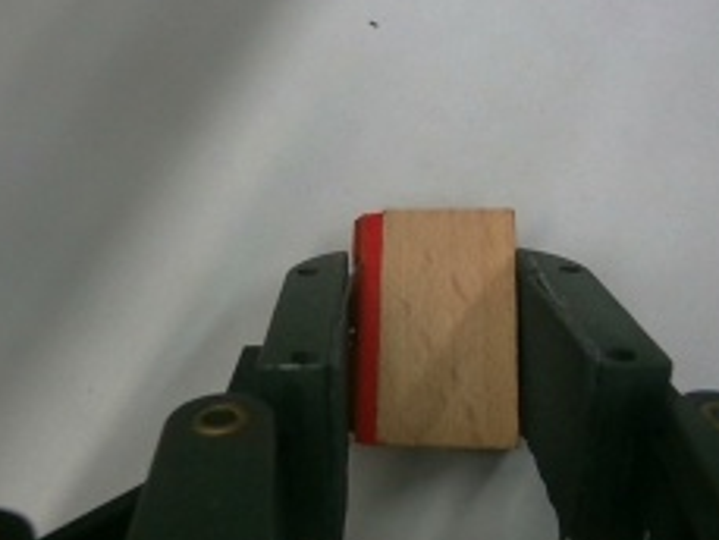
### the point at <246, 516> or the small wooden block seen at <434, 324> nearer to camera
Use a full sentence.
Comparing the point at <246, 516> and the small wooden block seen at <434, 324>, the smaller distance from the camera belongs to the point at <246, 516>.

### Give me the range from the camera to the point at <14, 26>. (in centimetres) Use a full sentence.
The estimated depth of the point at <14, 26> from the camera is 14.0 cm.

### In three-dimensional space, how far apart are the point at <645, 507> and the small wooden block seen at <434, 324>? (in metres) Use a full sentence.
As the crow flies, the point at <645, 507> to the small wooden block seen at <434, 324> is 0.032 m.

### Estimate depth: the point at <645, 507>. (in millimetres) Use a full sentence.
The point at <645, 507> lies at roughly 72 mm from the camera.

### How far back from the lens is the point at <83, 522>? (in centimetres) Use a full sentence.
The distance from the camera to the point at <83, 522> is 6.6 cm.

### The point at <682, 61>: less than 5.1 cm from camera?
no

